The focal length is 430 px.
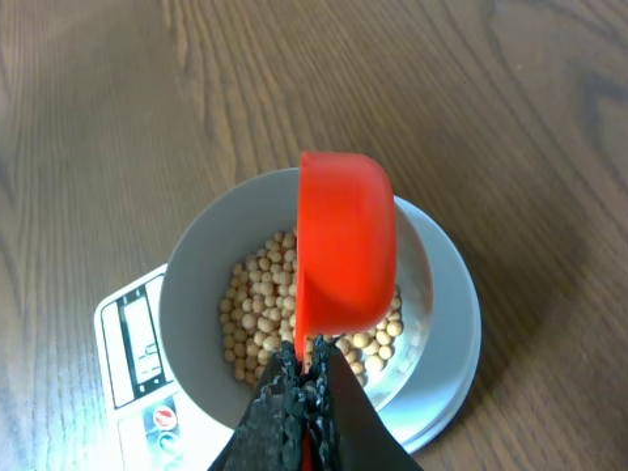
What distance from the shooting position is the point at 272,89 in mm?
343

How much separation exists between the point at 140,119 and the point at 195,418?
0.257m

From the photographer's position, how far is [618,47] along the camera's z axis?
0.292m

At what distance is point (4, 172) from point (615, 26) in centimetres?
50.6

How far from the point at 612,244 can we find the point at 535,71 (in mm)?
132

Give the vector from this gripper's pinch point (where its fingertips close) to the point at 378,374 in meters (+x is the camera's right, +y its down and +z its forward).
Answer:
(0.034, 0.029, 0.101)

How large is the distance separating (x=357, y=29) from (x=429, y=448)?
309 millimetres

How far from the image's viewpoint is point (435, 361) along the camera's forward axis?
0.648 feet

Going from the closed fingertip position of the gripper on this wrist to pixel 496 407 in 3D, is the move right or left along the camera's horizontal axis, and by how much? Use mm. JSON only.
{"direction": "right", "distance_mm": 97}

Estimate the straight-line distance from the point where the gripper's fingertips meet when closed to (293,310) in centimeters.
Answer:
11.2

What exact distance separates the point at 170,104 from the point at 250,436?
1.150ft

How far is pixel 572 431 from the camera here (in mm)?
209

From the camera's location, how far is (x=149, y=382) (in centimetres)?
24.4

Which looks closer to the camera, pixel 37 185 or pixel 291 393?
pixel 291 393

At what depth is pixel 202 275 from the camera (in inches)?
8.38

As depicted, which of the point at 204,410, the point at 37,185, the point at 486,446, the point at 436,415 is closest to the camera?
the point at 204,410

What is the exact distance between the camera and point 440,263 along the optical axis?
0.706 ft

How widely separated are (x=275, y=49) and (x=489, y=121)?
0.615ft

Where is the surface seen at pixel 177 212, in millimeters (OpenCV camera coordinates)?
(-102, -17, 313)

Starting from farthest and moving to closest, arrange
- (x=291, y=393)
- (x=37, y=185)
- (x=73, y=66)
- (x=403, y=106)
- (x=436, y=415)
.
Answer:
(x=73, y=66) > (x=37, y=185) > (x=403, y=106) > (x=436, y=415) > (x=291, y=393)

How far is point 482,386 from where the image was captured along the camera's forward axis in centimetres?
22.4

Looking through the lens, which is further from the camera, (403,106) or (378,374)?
(403,106)

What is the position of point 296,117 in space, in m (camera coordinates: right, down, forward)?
(-0.014, -0.091, 0.326)

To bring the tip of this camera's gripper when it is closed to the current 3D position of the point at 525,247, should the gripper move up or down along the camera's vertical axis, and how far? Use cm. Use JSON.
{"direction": "up", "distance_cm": 2.7}

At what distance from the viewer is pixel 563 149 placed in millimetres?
269

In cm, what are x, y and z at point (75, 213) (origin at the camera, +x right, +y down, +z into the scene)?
(-19.4, -1.8, 33.4)

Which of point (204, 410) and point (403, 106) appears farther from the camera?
point (403, 106)
